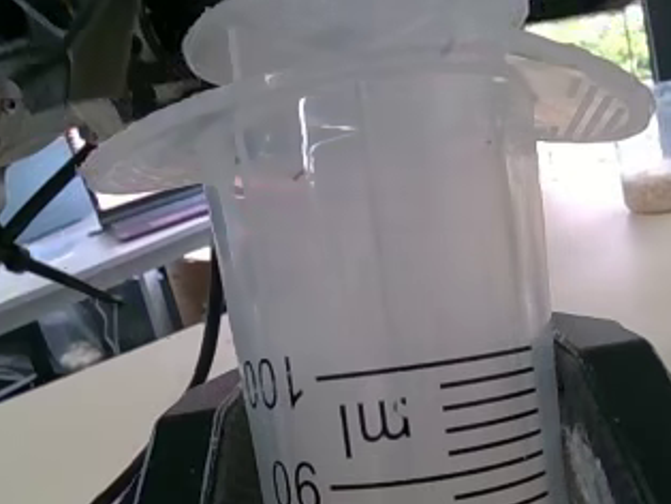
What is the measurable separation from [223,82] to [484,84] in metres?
0.027

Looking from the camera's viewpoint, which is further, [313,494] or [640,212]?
[640,212]

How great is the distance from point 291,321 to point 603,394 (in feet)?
0.095

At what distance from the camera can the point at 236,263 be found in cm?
8.5

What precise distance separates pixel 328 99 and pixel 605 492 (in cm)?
4.2

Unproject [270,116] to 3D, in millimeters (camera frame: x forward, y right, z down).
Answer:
(80, -6, -12)

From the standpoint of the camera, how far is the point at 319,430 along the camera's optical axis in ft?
0.256

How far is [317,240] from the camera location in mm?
79

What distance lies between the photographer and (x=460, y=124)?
0.262ft

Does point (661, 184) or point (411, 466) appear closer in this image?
point (411, 466)

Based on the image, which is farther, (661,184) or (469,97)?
(661,184)

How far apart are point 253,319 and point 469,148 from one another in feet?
0.086

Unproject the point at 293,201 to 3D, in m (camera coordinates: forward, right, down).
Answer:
(0.080, -0.004, -0.005)

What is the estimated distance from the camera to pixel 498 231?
8.1cm

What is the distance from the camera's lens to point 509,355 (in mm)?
80

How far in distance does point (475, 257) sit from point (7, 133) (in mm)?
184

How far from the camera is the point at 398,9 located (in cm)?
7.8

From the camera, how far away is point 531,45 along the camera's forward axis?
8.3cm

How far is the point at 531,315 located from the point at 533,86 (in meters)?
0.023

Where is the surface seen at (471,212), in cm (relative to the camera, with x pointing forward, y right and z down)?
(7.9, 1.3, -0.4)

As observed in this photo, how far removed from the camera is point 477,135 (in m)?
0.081
